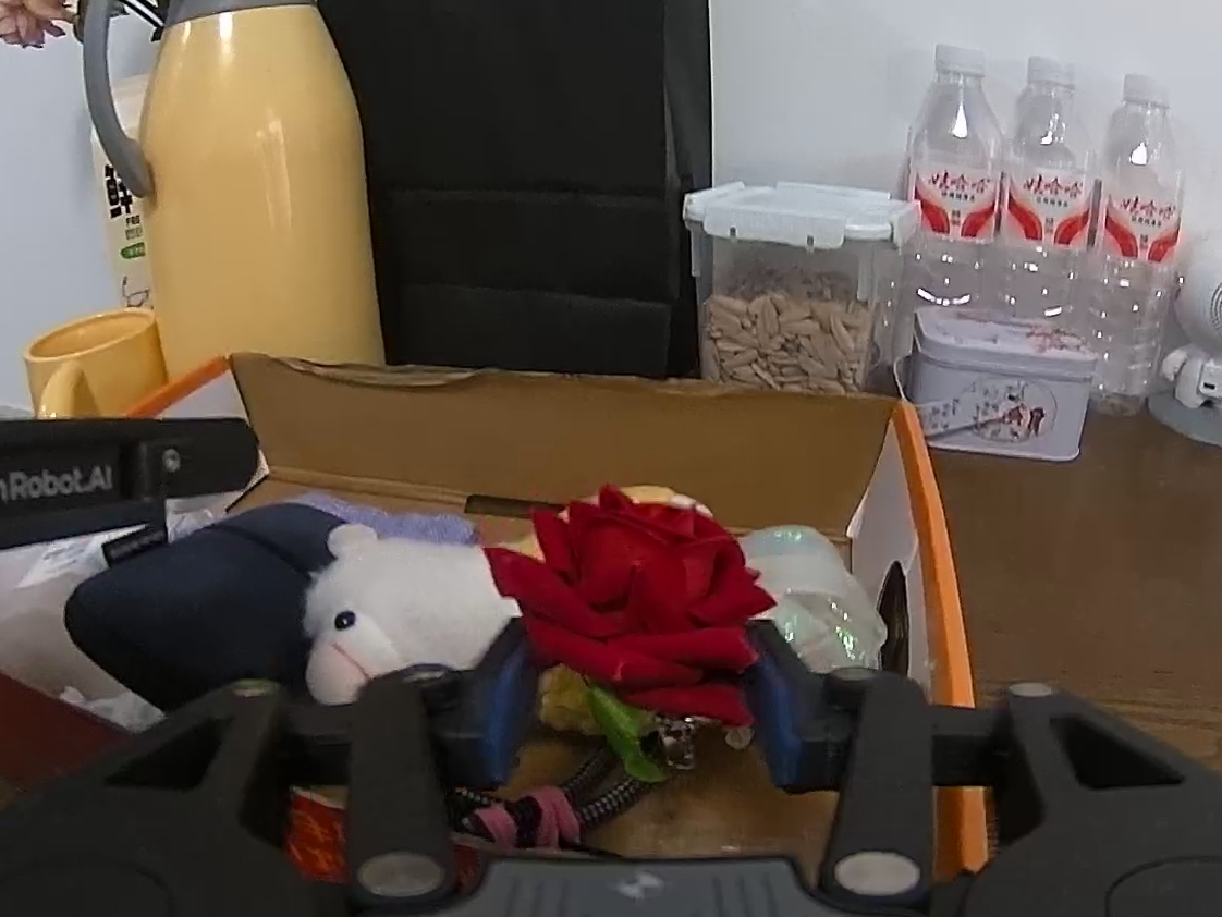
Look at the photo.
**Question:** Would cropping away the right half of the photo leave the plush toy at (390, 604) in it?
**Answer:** yes

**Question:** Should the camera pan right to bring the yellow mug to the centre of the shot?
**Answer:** no

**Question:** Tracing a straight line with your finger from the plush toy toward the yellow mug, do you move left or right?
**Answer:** left

